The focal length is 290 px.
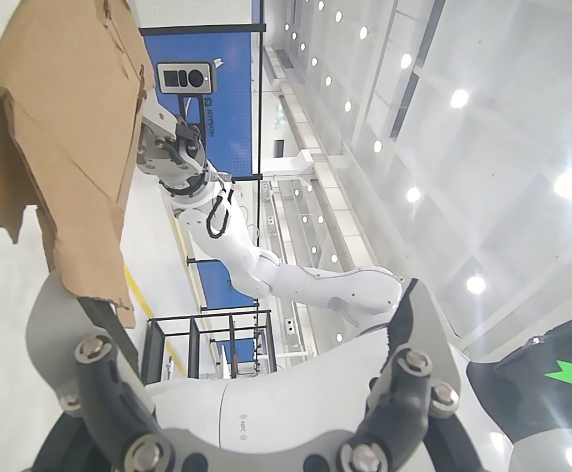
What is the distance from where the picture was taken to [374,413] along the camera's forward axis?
68 millimetres

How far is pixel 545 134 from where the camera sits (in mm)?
3398

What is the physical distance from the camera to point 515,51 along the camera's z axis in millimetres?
3563

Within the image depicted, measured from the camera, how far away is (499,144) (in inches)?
153.80

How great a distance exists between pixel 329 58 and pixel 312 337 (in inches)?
245.58

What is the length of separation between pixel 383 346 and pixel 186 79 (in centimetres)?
47.6

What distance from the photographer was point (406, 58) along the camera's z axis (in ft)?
16.227

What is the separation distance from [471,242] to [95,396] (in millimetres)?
4952

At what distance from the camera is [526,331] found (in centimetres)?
363.3

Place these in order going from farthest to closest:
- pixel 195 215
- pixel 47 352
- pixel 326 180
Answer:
1. pixel 326 180
2. pixel 195 215
3. pixel 47 352

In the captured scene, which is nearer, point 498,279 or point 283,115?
point 498,279

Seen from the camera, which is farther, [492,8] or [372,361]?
[492,8]

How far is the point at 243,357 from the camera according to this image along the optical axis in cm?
398.0

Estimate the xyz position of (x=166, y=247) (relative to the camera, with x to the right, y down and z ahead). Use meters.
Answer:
(-1.396, 0.134, 3.245)

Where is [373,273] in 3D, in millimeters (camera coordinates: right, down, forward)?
(186, 79, 622)

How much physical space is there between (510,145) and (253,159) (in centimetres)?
318.1

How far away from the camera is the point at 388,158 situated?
564.9cm

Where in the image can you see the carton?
(54,143)
